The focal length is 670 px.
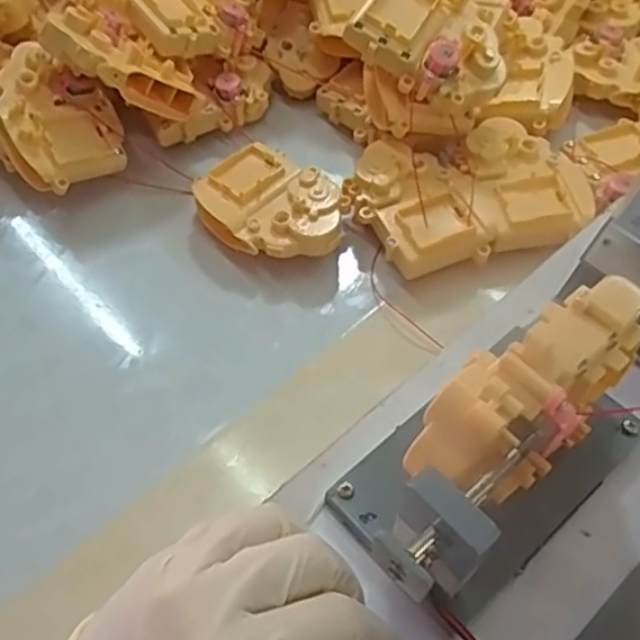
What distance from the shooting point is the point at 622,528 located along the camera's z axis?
270mm

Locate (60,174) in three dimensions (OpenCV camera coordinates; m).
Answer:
(-0.167, -0.093, 0.427)

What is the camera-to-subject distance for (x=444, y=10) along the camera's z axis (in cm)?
41.8

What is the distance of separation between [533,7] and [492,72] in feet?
0.49

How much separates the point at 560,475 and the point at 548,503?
0.043 ft

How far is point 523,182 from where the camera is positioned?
0.43 meters

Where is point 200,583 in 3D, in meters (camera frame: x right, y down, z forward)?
(-0.037, 0.082, 0.208)

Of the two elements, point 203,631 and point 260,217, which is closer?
point 203,631

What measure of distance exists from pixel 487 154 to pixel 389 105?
0.231ft

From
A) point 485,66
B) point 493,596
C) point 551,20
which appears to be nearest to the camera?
point 493,596

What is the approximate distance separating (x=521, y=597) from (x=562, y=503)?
0.138ft

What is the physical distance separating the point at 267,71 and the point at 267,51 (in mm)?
16

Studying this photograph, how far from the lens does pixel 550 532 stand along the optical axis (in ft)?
0.88

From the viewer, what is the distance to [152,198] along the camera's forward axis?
0.47 metres

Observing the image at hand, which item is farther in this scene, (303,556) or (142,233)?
(142,233)

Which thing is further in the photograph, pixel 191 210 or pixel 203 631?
pixel 191 210

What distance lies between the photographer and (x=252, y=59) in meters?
0.50

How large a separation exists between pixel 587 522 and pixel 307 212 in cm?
23.2

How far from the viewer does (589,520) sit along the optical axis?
0.27 m

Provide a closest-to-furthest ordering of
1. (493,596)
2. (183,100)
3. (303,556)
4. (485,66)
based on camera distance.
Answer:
1. (303,556)
2. (493,596)
3. (485,66)
4. (183,100)

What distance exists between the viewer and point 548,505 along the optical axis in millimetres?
273

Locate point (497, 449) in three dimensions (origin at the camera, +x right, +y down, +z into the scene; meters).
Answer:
(0.055, 0.040, 0.211)

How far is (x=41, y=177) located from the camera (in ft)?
1.40
